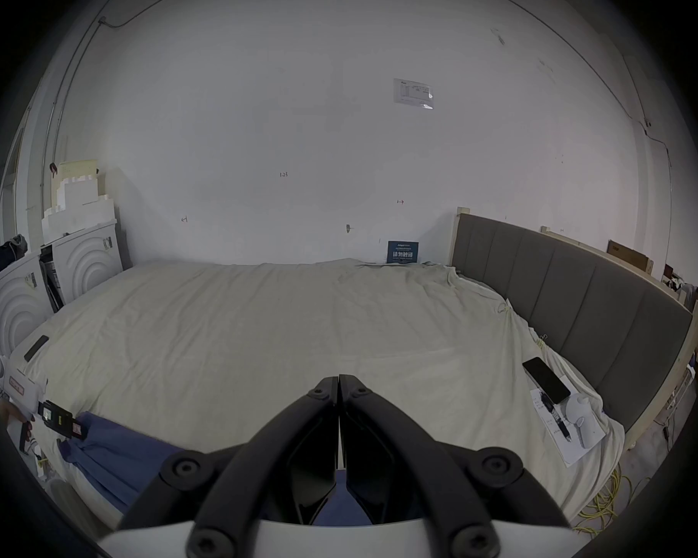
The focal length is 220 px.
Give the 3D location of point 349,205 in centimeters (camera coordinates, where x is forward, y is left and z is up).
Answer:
(110.3, -0.4, 38.5)

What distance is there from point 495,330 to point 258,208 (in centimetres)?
118.3

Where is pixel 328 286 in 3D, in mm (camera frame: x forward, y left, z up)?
(839, 79, -29)

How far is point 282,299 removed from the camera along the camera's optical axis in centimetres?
71.8

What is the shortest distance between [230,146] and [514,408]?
1.52 meters

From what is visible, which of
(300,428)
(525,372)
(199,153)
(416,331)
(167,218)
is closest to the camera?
(300,428)

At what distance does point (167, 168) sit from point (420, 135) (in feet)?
4.89

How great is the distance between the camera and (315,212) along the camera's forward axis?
43.52 inches

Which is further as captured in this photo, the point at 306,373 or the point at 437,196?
the point at 437,196

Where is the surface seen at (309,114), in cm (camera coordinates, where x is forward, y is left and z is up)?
(90.9, 19.8, 85.0)

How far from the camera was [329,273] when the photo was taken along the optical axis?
97.7 centimetres

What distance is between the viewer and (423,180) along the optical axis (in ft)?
3.52

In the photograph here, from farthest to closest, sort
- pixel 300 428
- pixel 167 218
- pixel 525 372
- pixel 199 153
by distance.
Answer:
pixel 167 218 → pixel 199 153 → pixel 525 372 → pixel 300 428

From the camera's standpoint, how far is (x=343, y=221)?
1.13 meters

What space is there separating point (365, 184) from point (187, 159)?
3.460 feet

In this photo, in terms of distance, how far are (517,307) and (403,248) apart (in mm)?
709

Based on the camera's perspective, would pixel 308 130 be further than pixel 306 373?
Yes

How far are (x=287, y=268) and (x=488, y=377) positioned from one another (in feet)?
3.00

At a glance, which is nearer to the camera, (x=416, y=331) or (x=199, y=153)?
(x=416, y=331)

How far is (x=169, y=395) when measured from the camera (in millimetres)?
302

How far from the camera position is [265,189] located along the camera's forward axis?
103.8 cm

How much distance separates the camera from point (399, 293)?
0.80m

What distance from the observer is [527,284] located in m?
0.56
